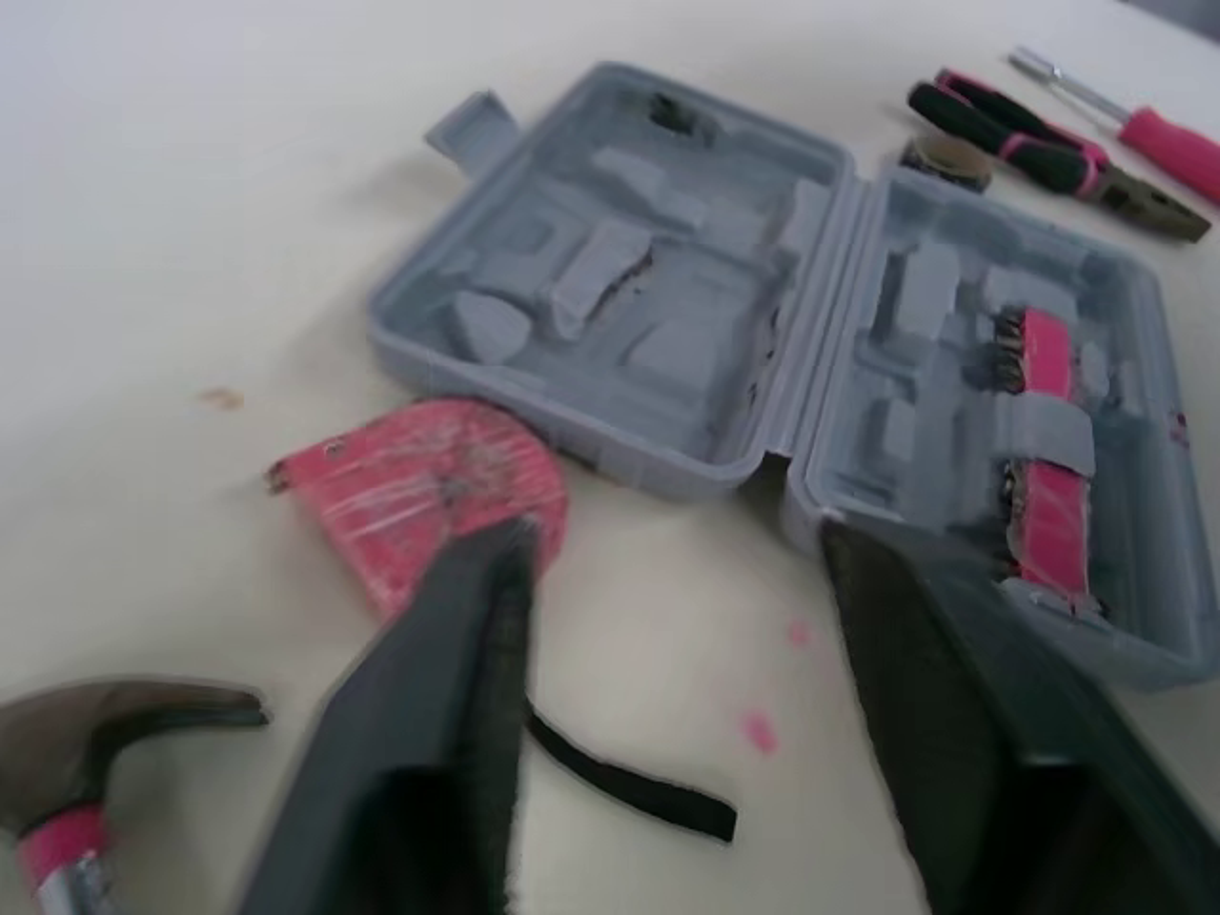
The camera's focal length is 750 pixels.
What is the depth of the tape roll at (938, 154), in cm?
35.3
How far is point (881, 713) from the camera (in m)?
0.078
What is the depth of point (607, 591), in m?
0.188
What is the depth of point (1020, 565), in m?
0.202
